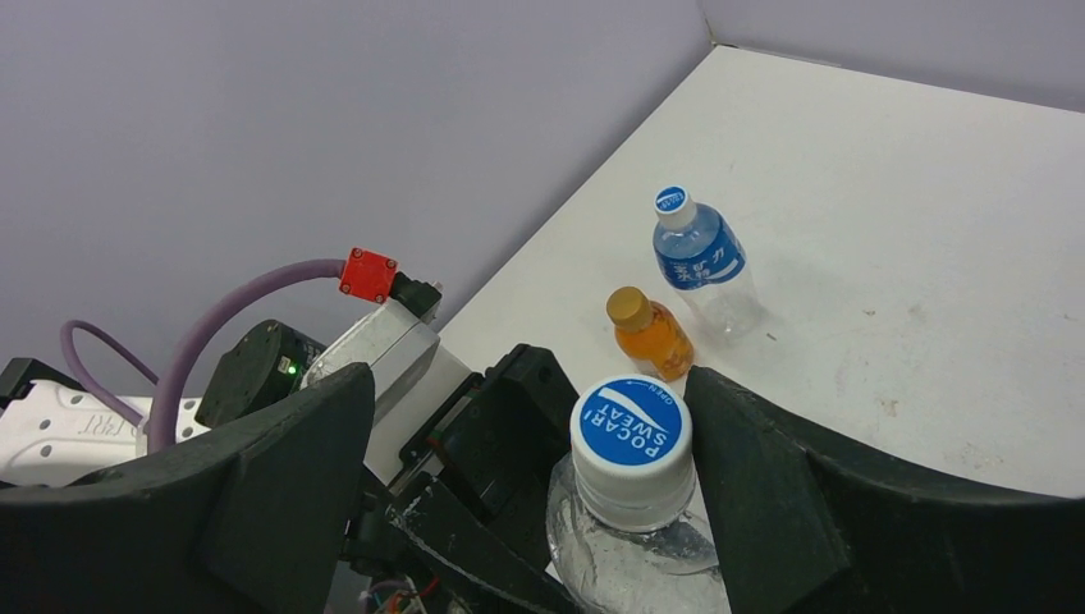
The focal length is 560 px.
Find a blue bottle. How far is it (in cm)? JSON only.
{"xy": [695, 242], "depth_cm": 47.3}
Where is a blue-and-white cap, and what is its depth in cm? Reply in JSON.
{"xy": [631, 429], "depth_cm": 13.5}
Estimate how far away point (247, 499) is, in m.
0.08
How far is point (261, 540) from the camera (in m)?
0.09
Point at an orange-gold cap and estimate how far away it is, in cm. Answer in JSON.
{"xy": [627, 303], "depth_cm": 53.8}
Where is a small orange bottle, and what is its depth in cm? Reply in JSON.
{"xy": [653, 342], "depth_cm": 55.3}
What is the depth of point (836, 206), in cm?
61.4
